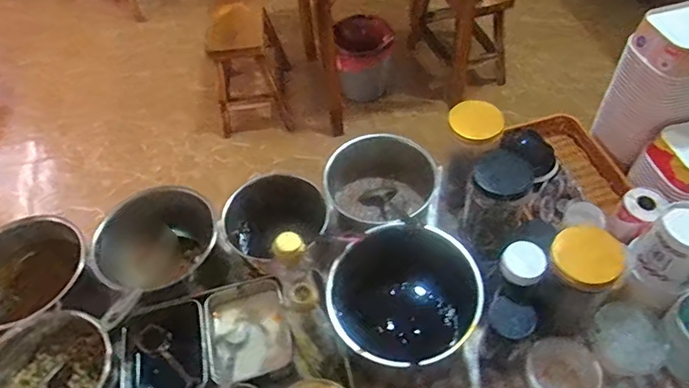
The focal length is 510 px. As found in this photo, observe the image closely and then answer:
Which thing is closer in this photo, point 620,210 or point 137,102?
point 620,210

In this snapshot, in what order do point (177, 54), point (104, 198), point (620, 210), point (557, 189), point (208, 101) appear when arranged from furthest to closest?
point (177, 54) > point (208, 101) > point (104, 198) > point (557, 189) > point (620, 210)

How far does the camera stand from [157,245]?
77.6 cm

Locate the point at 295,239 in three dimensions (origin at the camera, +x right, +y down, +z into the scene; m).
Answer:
(-0.057, 0.053, 0.613)

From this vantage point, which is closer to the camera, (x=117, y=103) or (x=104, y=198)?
(x=104, y=198)

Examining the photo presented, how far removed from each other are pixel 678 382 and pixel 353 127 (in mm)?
1417

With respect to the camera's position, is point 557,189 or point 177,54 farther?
point 177,54

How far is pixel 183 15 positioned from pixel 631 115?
2148mm

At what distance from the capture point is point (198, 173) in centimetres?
177.2

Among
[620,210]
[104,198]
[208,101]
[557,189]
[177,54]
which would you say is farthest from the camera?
[177,54]

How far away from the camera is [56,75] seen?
2.01 m

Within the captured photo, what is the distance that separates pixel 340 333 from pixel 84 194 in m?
1.43

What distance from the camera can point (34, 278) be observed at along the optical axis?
2.483ft

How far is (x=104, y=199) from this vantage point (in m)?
1.78

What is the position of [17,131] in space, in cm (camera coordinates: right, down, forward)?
(-122.2, -23.6, 200.5)

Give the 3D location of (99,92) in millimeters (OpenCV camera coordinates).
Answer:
(-959, -399, 2074)

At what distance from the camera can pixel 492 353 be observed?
71.7 centimetres

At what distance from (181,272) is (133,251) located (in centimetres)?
7.3

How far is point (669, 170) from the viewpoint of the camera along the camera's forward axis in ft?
2.37

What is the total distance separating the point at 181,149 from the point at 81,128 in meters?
0.48

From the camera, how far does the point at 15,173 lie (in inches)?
78.43

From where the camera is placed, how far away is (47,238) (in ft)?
2.50

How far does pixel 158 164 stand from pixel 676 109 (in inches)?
63.67
